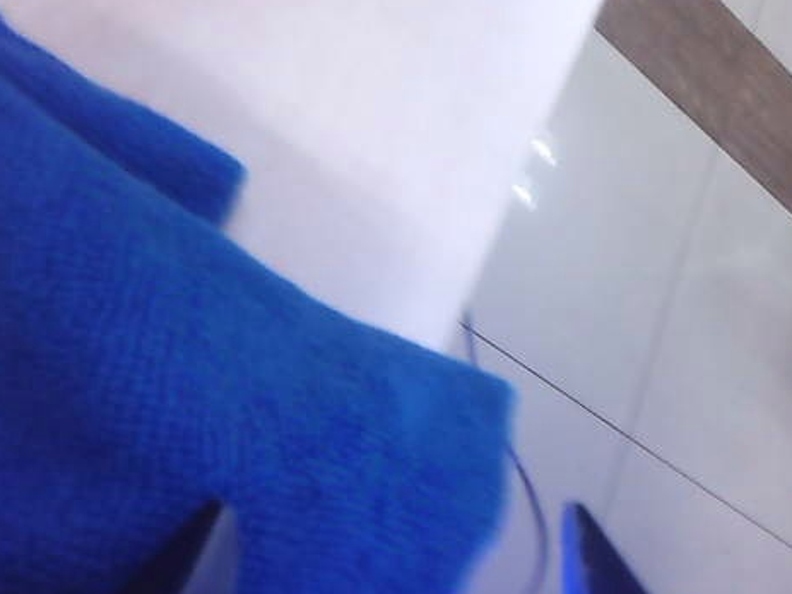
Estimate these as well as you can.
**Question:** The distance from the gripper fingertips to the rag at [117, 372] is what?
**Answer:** The Euclidean distance from the gripper fingertips to the rag at [117, 372] is 4.7 cm.

